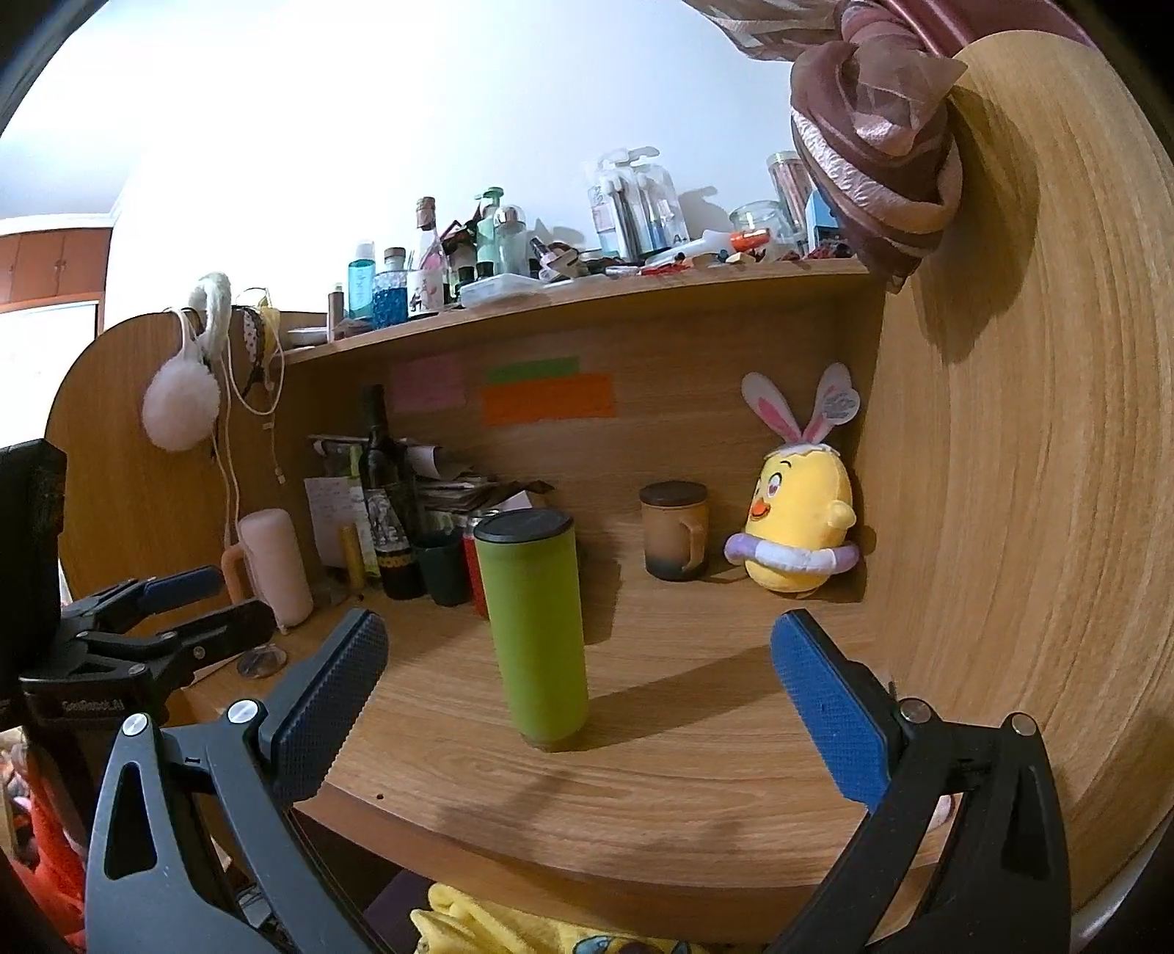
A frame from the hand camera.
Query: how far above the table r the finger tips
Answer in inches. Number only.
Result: 7.8
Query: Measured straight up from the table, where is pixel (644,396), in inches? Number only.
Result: 9.4
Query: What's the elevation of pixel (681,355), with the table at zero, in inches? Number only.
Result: 11.5
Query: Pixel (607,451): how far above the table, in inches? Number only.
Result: 6.4
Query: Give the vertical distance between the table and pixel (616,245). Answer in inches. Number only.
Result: 17.6
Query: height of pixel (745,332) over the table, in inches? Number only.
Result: 12.6
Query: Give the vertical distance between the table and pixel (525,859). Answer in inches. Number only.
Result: 0.0
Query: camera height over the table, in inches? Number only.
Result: 10.4
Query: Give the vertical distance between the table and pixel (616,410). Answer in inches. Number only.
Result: 8.7
